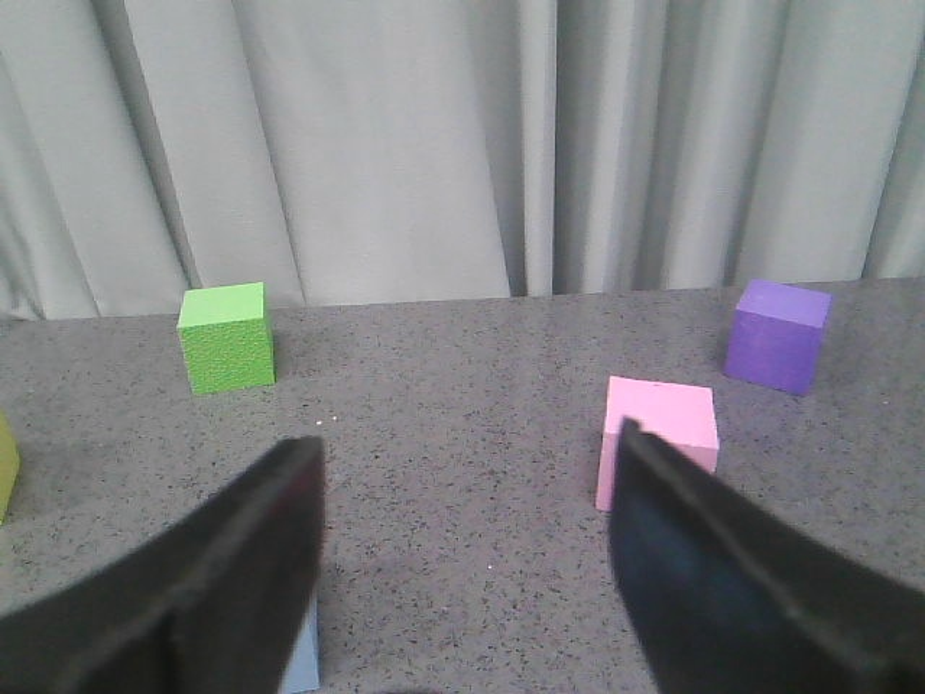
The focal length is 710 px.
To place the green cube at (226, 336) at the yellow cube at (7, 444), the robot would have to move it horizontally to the left in the image.
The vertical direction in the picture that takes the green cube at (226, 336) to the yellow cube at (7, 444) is down.
